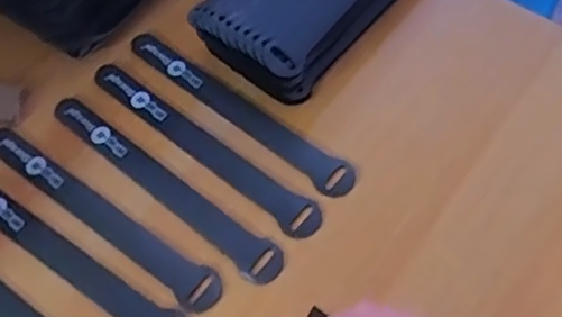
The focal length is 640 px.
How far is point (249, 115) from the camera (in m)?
0.45
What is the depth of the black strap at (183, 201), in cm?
42.3
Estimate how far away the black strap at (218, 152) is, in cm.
43.8
